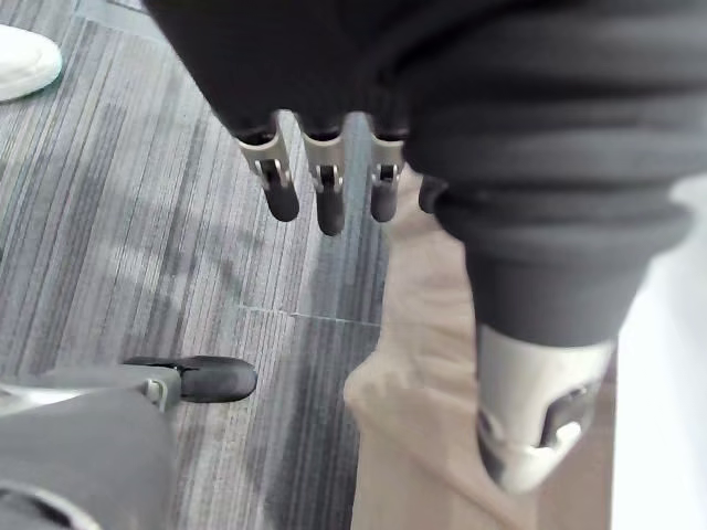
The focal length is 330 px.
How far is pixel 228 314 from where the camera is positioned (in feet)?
1.806

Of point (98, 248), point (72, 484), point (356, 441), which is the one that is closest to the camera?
point (72, 484)

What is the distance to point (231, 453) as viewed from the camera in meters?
0.526

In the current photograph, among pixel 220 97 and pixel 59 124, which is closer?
pixel 220 97

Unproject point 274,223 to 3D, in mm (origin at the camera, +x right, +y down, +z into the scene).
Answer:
(-160, -96, 597)

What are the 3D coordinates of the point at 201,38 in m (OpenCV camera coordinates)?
(-0.031, -0.046, 0.064)

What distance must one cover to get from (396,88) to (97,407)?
241 millimetres

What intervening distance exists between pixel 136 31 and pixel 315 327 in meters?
0.589

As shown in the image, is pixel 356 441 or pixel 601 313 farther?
pixel 356 441

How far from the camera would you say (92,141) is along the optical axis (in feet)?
1.693

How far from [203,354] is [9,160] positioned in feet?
1.296

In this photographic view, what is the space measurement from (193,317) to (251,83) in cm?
53.0

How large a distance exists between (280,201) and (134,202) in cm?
49.8

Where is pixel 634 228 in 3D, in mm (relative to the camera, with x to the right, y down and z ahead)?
(42, -8, 52)

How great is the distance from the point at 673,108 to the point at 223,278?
0.581 metres

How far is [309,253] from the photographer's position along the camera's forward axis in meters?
0.611

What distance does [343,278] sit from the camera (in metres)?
0.626

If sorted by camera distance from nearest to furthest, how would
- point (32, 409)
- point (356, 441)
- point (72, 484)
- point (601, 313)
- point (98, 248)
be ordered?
point (601, 313)
point (72, 484)
point (32, 409)
point (98, 248)
point (356, 441)

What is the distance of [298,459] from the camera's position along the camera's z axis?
558 millimetres

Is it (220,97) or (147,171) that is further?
(147,171)

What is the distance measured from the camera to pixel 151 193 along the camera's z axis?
0.536 metres

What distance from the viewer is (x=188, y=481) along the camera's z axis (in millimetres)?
502

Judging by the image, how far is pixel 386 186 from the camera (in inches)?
6.03
